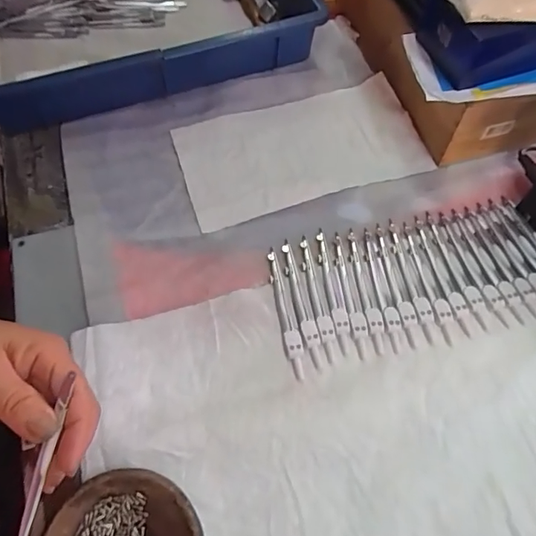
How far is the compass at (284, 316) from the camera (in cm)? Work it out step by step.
Opposite edges: (270, 249), (302, 380)
Physical span ≈ 12.6 cm
Apparent span = √((302 - 270)² + (380 - 249)²) = 135 px
Focal length ≈ 460 px
Distance from the camera = focal length · physical span / apparent span = 460 · 12.6 / 135 = 42.9 cm
